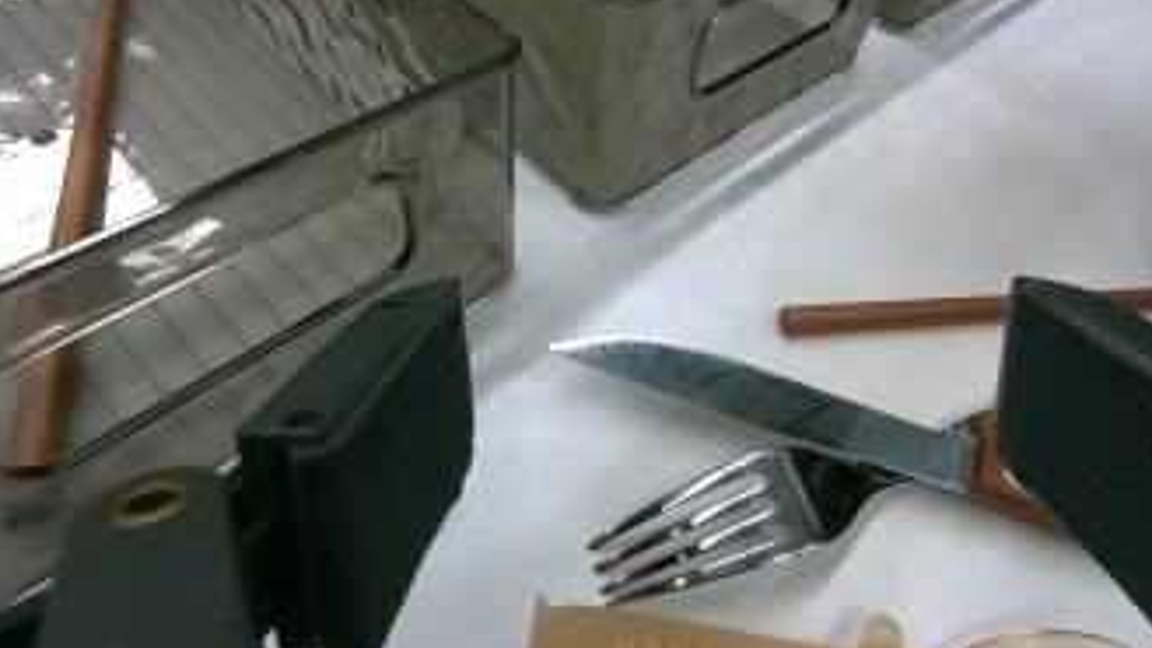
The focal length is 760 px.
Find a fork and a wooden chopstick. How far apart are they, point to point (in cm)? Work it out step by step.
Fork: at (772, 506), depth ≈ 16.8 cm
Wooden chopstick: at (40, 425), depth ≈ 16.4 cm
Offset across the image ≈ 16.0 cm
Depth offset = 16.8 − 16.4 = 0.4 cm
Total distance = √(offset across the image² + depth offset²) = √(16.0² + 0.4²) = 16.0 cm
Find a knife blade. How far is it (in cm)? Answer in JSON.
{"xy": [947, 457], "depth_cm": 18.5}
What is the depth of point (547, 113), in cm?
22.6
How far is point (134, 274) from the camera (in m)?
0.12
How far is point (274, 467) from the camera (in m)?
0.06
